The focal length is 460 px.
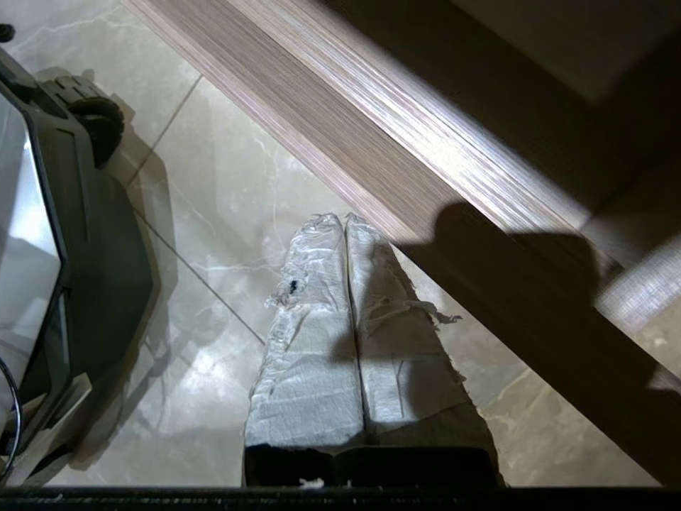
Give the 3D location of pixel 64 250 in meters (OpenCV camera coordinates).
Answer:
(-0.284, -0.005, 0.443)

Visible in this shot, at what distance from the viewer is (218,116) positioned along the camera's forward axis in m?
0.604

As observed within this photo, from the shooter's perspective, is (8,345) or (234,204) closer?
(8,345)

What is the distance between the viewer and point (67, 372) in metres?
0.472

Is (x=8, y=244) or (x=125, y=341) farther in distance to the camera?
(x=125, y=341)

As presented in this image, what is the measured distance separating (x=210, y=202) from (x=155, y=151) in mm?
115

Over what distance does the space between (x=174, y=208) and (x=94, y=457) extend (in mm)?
442

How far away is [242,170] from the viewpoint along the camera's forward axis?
60.7 cm

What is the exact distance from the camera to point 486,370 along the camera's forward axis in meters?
0.526

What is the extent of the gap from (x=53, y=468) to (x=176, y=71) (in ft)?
2.053

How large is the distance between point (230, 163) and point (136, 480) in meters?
0.534

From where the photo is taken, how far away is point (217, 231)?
0.629 metres

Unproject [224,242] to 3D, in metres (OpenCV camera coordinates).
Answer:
(-0.163, -0.018, 0.629)

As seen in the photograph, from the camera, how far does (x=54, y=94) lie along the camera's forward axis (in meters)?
0.515

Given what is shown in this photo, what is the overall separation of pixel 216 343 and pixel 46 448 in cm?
25.2

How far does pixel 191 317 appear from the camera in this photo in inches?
26.02

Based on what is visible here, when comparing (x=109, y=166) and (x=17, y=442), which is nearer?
(x=17, y=442)

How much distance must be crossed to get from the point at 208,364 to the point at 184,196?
9.82 inches

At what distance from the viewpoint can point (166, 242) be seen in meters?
0.658

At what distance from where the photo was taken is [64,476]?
72.6 cm

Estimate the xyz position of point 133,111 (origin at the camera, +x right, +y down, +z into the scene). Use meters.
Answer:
(-0.302, -0.211, 0.639)
